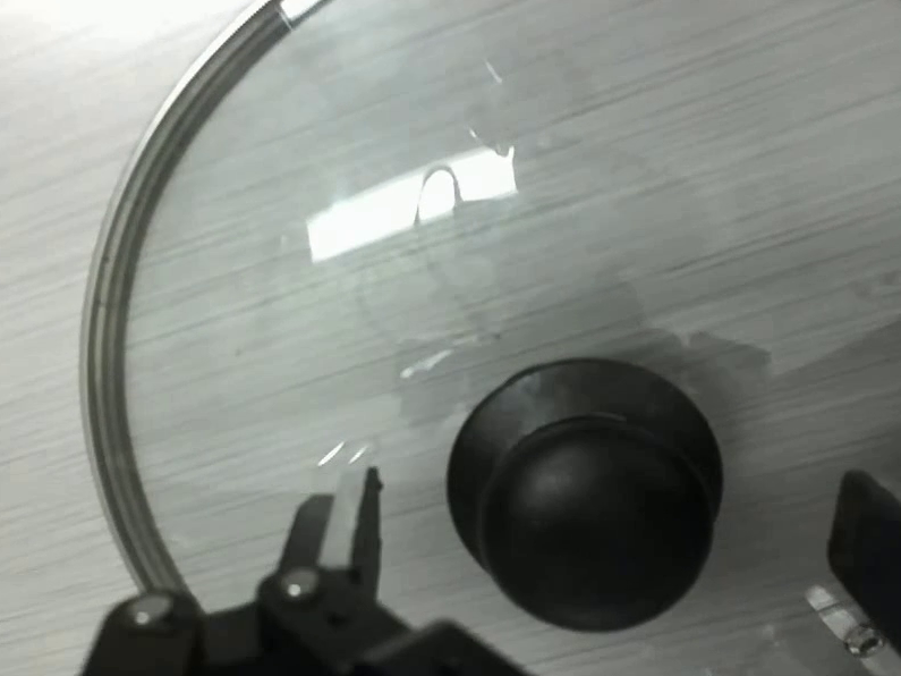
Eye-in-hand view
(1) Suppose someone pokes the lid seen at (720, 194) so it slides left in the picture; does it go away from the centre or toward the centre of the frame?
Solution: Toward the centre.
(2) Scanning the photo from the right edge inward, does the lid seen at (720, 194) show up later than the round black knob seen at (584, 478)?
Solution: No.
